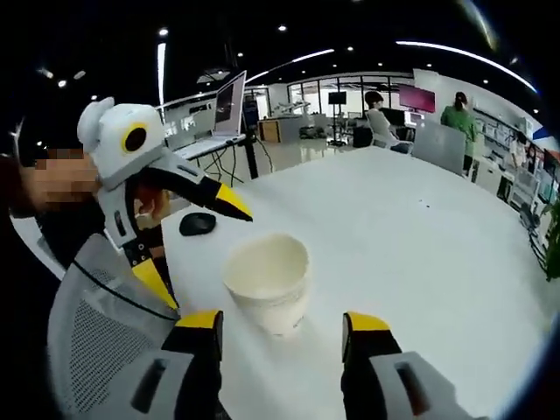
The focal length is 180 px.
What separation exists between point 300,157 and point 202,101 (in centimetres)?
398.6

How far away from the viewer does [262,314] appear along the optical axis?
13.9 cm

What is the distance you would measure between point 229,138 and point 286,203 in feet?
1.024

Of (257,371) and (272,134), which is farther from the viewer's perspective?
(272,134)

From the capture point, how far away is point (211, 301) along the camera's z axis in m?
0.247

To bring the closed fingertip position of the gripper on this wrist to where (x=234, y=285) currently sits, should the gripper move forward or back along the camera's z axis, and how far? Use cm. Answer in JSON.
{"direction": "forward", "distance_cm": 2.0}

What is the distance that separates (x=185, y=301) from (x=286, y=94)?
6415 mm

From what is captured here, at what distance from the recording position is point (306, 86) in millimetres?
4462

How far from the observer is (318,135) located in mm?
4502

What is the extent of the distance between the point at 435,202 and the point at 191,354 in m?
0.619

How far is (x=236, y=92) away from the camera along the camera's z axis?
0.517m

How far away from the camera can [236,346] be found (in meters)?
0.188

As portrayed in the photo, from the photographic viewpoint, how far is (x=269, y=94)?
4.749 m

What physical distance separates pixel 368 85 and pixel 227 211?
19.057 feet

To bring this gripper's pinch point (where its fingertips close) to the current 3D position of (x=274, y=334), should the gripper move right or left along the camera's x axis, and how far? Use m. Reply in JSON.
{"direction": "left", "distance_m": 0.020}

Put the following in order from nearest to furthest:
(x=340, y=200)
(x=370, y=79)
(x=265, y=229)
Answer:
(x=265, y=229)
(x=340, y=200)
(x=370, y=79)

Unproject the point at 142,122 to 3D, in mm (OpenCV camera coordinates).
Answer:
(-115, -85, 102)

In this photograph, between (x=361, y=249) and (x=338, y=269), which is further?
(x=361, y=249)

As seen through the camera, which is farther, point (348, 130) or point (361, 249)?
point (348, 130)

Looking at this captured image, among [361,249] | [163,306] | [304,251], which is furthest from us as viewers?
[361,249]

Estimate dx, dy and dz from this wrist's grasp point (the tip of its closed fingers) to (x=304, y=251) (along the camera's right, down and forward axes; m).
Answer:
(0.009, -0.033, 0.027)

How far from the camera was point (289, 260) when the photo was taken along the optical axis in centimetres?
17.0

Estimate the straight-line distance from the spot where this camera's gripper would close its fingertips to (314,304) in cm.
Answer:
11.9

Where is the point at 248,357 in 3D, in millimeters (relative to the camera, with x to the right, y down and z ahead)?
(-39, 157, 175)

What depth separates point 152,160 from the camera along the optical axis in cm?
14.7

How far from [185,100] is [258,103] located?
7.655ft

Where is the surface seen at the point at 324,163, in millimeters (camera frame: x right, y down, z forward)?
(178, -255, 721)
